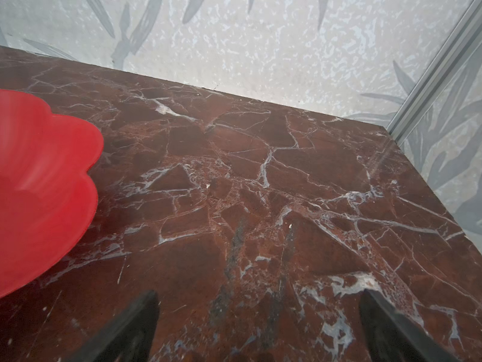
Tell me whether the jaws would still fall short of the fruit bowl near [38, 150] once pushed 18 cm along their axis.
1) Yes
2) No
2)

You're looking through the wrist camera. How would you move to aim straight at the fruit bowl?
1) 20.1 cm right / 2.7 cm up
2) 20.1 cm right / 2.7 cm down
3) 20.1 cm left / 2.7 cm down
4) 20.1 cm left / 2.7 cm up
4)

